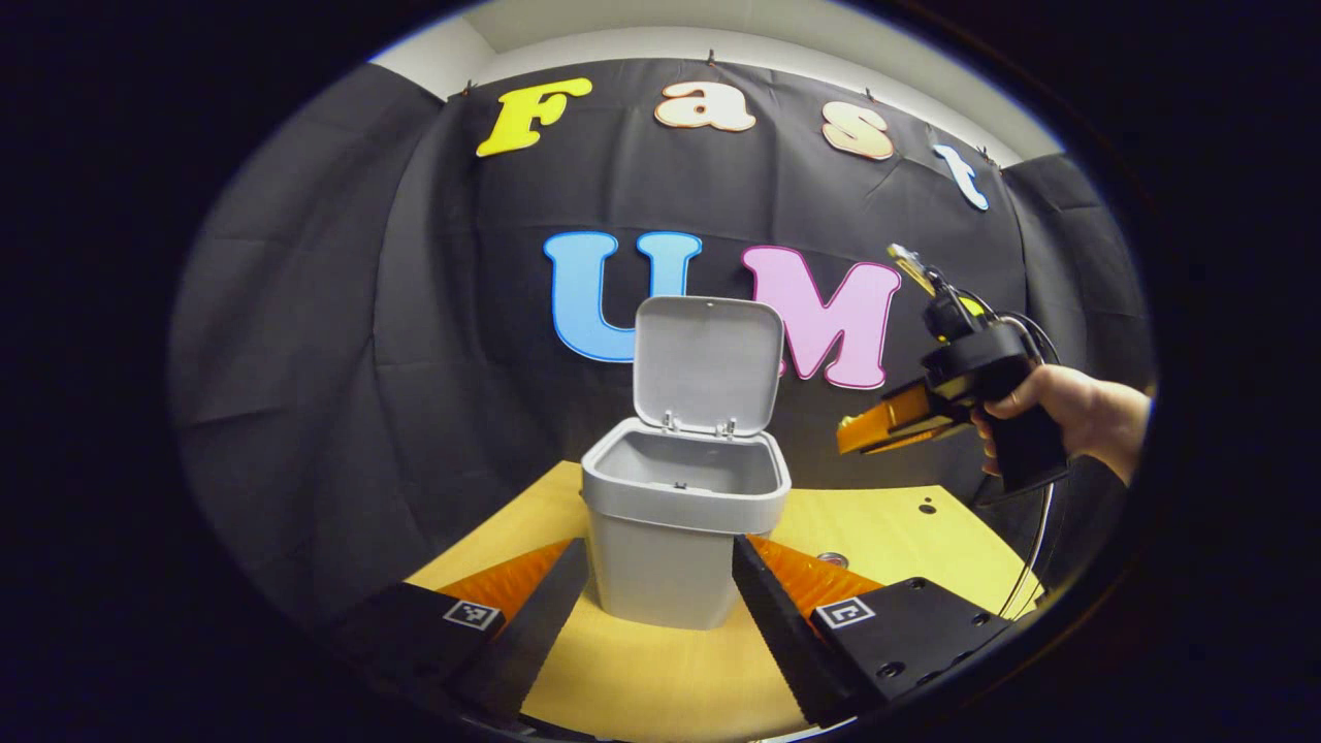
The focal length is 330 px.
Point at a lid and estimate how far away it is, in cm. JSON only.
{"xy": [708, 338], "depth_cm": 41.9}
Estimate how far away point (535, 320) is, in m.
0.70
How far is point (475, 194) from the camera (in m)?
0.60
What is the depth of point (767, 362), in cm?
41.7
